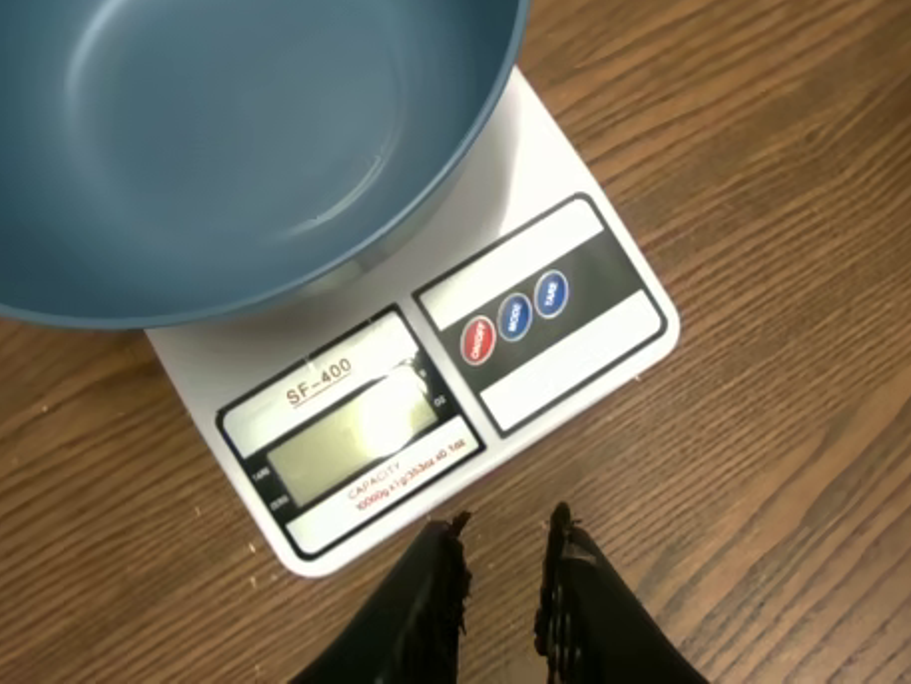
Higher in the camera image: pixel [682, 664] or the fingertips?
The fingertips are higher in the camera image.
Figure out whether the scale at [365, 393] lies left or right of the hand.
Pretty sure it's left.
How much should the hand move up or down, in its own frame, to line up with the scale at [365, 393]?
You'd move 3.8 cm down.
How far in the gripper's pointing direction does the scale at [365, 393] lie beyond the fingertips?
The scale at [365, 393] is 10.6 cm ahead.
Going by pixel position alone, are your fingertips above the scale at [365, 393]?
No.
